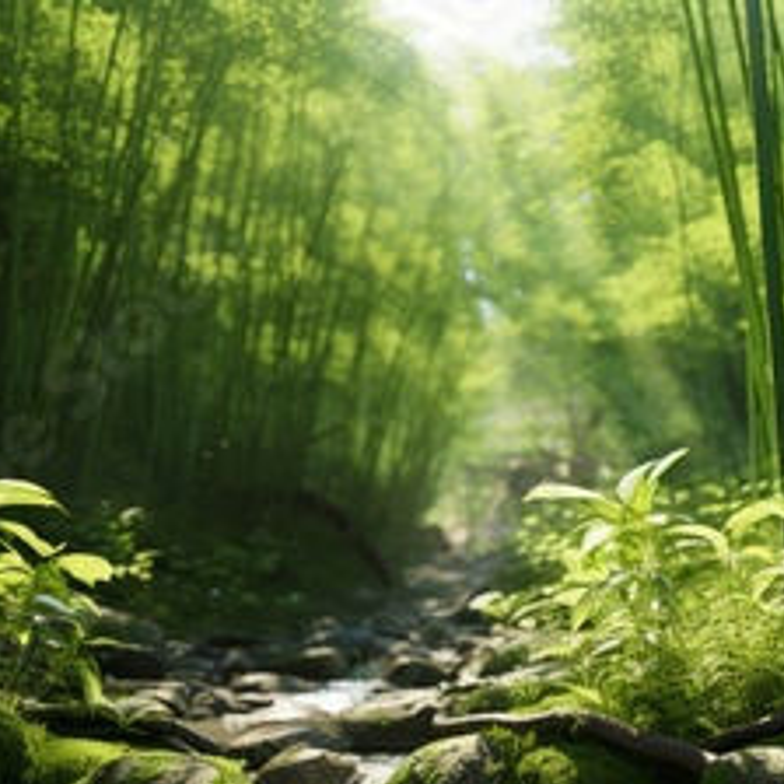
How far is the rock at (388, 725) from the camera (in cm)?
441.8
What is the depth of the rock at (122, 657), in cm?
578.7
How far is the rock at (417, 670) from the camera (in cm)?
627.7
